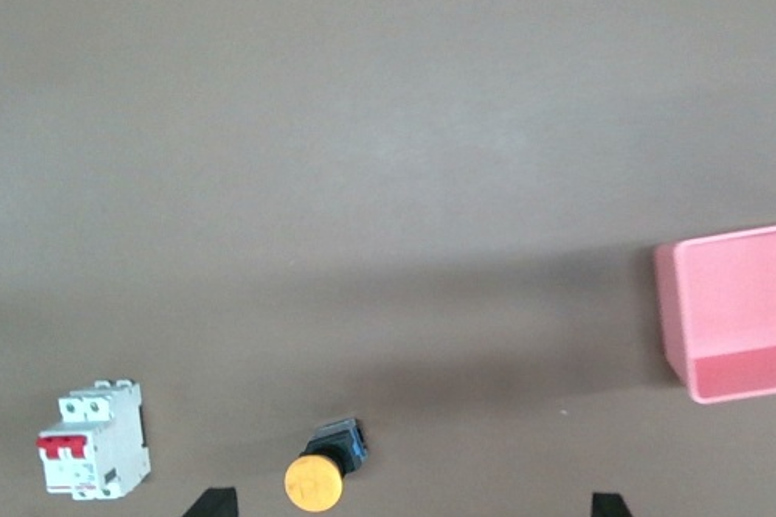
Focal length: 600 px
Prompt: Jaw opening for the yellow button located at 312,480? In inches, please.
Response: 1.5 in.

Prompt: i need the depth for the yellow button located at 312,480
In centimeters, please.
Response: 39.4 cm.

